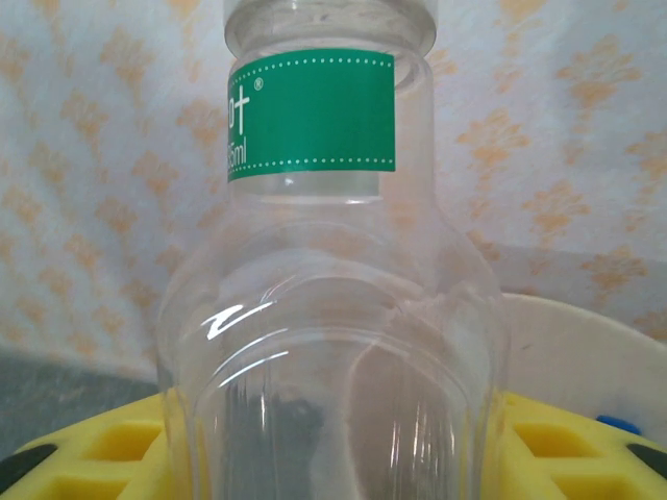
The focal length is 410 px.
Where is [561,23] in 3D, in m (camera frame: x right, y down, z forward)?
(0.173, -0.173, 0.313)

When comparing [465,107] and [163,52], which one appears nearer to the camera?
[465,107]

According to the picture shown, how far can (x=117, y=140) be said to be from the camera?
451mm

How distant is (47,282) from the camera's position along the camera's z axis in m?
0.603

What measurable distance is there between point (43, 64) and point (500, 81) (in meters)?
0.456

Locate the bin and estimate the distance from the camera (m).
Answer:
(584, 344), 0.340 m

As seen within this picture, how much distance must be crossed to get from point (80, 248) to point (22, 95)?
199 millimetres

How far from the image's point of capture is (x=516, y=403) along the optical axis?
0.078m

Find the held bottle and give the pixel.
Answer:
(323, 313)

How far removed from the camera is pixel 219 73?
38.9 cm

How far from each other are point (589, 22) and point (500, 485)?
1.189 ft

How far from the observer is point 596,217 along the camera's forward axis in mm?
386

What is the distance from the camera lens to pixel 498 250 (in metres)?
0.426

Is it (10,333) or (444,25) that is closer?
(444,25)

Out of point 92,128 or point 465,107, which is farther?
point 92,128

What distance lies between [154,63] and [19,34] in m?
0.148

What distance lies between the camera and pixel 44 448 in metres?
0.062

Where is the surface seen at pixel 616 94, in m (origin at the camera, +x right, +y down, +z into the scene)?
(0.228, -0.125, 0.330)

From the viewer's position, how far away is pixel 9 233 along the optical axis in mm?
565
